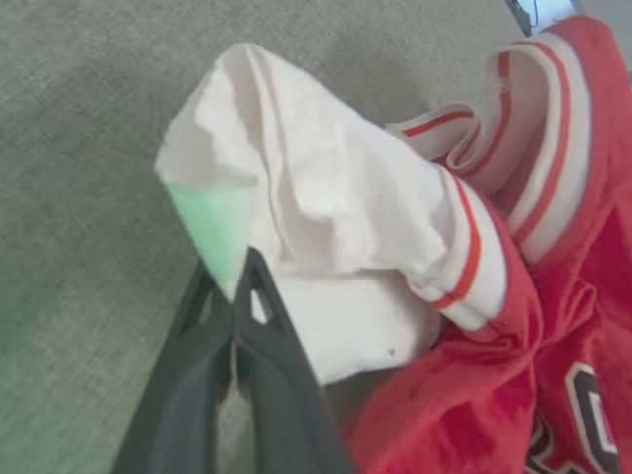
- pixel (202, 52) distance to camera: 17.4 centimeters
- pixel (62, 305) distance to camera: 11.7 centimeters
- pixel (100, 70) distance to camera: 14.1 centimeters
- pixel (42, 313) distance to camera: 11.3 centimeters
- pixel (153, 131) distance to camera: 15.0 centimeters
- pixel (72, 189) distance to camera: 12.6 centimeters
